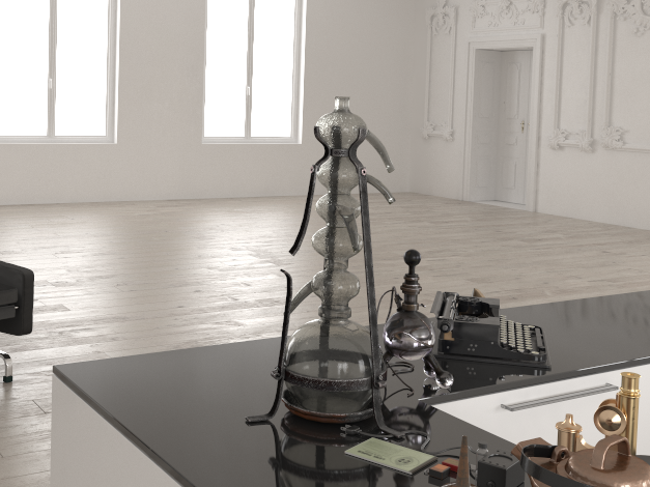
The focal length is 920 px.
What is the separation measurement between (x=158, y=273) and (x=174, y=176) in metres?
5.69

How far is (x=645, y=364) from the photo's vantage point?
2501 mm

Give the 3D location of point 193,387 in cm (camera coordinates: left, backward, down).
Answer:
(29, -206, 32)

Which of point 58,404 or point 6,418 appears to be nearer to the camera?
point 58,404

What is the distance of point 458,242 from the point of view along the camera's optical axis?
10.3m

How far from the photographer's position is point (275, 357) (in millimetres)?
2320

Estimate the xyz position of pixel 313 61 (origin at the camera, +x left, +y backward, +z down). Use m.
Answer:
(0.18, -14.46, -2.91)

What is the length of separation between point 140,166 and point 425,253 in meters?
5.26

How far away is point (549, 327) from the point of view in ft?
9.06

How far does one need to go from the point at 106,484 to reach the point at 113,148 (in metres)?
11.3

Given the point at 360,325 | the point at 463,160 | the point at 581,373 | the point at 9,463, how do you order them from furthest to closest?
the point at 463,160 → the point at 9,463 → the point at 581,373 → the point at 360,325

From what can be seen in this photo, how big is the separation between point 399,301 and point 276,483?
2.26 ft

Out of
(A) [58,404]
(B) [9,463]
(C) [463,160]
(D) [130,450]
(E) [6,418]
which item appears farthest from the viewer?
(C) [463,160]

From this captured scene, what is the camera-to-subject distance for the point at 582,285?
8.16 m

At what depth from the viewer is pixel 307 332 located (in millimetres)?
1879

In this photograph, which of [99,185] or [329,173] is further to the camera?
[99,185]

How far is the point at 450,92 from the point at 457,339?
12.8 m

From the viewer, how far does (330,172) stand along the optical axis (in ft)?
6.00

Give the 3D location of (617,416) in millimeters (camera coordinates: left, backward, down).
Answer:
(-386, -1269, 226)

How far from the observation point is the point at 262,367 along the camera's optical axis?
7.33 feet

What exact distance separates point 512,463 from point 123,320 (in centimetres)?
491

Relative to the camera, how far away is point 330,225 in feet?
6.13

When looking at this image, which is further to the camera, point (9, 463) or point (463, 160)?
point (463, 160)
